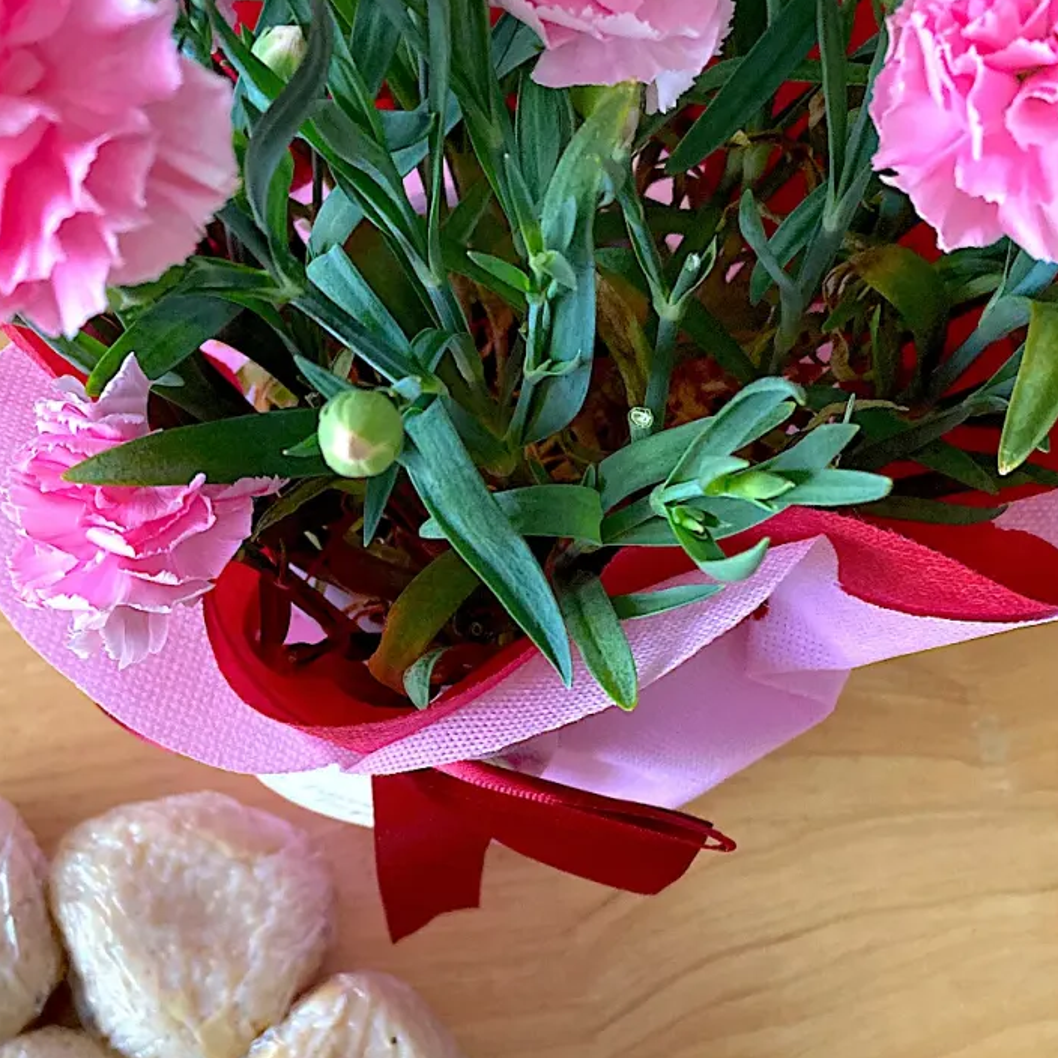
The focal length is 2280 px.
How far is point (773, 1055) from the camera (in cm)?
60.0
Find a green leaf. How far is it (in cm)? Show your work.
Pixel: (483, 532)
Endpoints: (411, 417), (568, 681)
Apparent span = sqrt((568 - 411)^2 + (681 - 417)^2) = 307 px
Real span: about 5.0 cm
Depth = focal length * real span / apparent span = 2280 * 5.0 / 307 = 37.1 cm
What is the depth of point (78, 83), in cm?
26.7
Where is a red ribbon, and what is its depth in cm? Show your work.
Pixel: (526, 824)
Endpoints: (376, 839), (731, 839)
Apparent span = 731 - 376 = 355 px
Real span: about 8.2 cm
Depth = focal length * real span / apparent span = 2280 * 8.2 / 355 = 52.7 cm
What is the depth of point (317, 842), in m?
0.61
